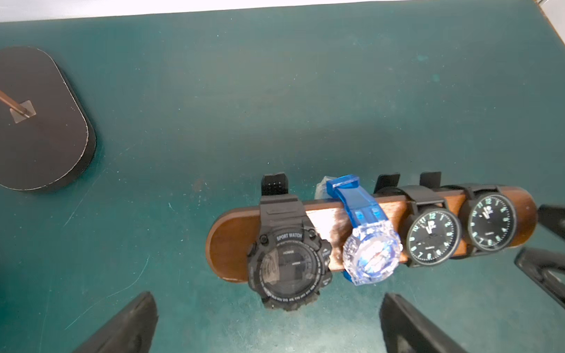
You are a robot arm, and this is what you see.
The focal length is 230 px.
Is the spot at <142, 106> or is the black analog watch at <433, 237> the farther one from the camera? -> the spot at <142, 106>
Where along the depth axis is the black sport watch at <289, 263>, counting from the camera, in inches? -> 5.3 in
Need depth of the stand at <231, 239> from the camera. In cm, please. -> 15.4 cm
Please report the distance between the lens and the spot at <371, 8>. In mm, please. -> 444 mm
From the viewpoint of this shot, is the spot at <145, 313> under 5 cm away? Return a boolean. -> false
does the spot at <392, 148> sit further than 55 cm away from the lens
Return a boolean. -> false
